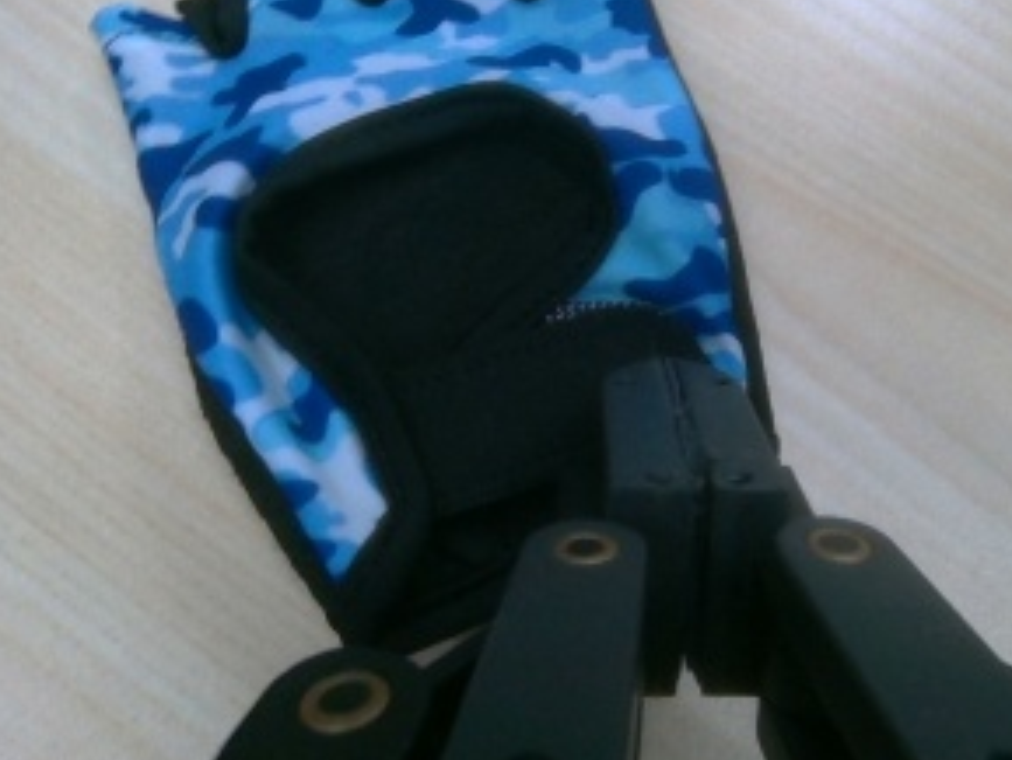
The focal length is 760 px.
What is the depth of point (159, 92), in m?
0.119
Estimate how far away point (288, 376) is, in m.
0.098
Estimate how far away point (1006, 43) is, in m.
0.148
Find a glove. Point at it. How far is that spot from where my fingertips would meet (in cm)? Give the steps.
Where the fingertips would meet: at (654, 415), depth: about 11.2 cm
Glove: at (432, 187), depth: about 11.8 cm
Forward = object depth - fingertip depth = 11.8 - 11.2 = 0.6 cm
Right of the fingertips: about -3.4 cm
Down from the fingertips: about -3.5 cm
Straight-line distance = sqrt(forward^2 + right^2 + down^2) = sqrt(0.6^2 + (-3.4)^2 + (-3.5)^2) = 4.9 cm
